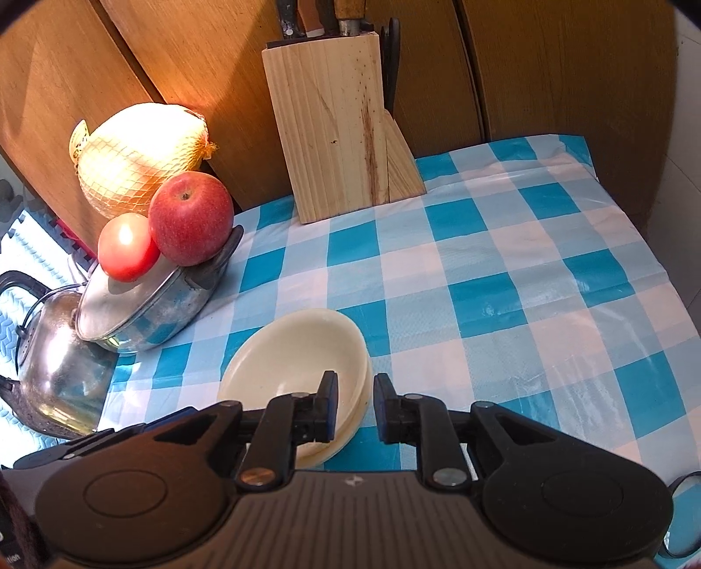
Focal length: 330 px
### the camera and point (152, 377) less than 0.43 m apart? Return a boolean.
true

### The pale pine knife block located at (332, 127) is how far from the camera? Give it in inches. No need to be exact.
Its depth is about 11 in.

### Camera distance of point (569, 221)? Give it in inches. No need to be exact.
10 in or so.

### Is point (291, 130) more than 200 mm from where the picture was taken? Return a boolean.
true

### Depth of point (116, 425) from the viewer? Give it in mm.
About 298 mm from the camera.

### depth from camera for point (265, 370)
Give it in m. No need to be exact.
About 0.19 m.

